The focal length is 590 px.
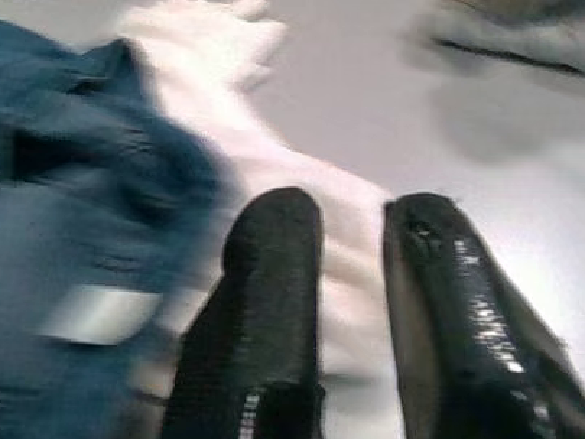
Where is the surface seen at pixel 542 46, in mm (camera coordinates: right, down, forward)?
(199, -138, 452)

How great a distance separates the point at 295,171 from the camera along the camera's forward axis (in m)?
0.281

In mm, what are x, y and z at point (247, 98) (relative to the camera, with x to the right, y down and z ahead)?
(-32, -87, 415)

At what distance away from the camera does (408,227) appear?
83 millimetres

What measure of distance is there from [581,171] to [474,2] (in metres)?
0.194

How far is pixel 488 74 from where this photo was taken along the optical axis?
460 millimetres

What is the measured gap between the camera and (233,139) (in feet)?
1.057

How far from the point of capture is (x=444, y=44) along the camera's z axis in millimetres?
515

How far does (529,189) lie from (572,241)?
48 mm

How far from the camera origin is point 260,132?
1.121 feet

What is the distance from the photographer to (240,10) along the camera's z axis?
22.09 inches

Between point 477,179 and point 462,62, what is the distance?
18.9 centimetres

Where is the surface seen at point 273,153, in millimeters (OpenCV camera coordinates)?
(-10, -35, 305)

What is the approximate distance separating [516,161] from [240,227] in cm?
30.5

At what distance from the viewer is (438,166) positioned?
34.1cm

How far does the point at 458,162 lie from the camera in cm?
34.8

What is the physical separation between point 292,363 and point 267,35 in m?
0.491
